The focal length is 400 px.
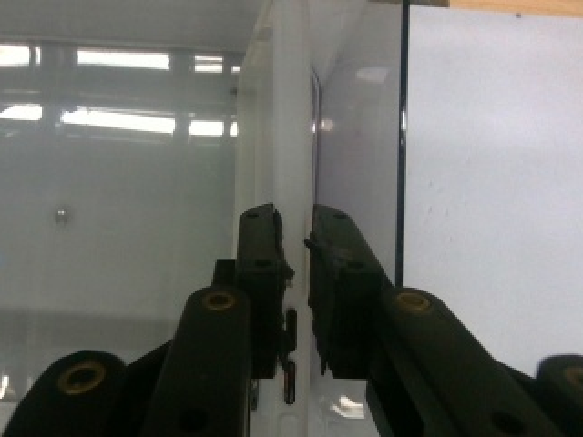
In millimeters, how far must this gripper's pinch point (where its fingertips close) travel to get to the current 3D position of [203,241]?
74

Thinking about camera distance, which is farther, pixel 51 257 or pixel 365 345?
pixel 51 257

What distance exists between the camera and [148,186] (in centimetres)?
17.5

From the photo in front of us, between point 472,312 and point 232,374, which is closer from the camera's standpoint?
point 232,374

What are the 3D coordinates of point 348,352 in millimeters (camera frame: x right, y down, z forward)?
(11, 26, 79)

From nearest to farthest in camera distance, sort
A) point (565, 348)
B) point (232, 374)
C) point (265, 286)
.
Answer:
point (232, 374) < point (265, 286) < point (565, 348)

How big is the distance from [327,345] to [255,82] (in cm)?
13.9

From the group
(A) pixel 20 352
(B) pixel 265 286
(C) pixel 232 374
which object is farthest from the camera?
(A) pixel 20 352

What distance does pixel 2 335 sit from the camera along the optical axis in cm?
16.3

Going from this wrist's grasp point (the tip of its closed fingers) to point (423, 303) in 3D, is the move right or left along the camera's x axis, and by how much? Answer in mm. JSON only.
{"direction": "right", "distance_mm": 26}

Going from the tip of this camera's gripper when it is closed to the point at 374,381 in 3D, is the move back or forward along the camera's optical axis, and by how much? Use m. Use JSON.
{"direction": "back", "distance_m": 0.037}

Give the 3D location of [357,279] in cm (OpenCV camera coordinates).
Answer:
(1.2, 1.1, 7.6)

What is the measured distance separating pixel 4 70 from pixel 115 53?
2.05 inches

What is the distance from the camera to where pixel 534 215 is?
0.20 metres

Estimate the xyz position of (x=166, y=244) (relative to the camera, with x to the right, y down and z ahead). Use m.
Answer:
(-0.056, 0.012, 0.174)

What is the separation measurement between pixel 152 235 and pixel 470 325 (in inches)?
5.91

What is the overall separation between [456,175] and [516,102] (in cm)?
4.6

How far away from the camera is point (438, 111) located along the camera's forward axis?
19.3 cm

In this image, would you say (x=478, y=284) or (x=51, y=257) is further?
(x=478, y=284)

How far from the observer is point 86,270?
0.17 meters

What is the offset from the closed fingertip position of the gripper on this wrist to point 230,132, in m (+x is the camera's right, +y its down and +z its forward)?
(-0.026, -0.046, 0.068)

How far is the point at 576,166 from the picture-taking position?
0.653 feet

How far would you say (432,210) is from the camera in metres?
0.19

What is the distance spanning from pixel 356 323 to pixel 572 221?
0.17m

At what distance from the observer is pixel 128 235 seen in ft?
0.56

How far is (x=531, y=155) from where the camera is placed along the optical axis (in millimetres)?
197
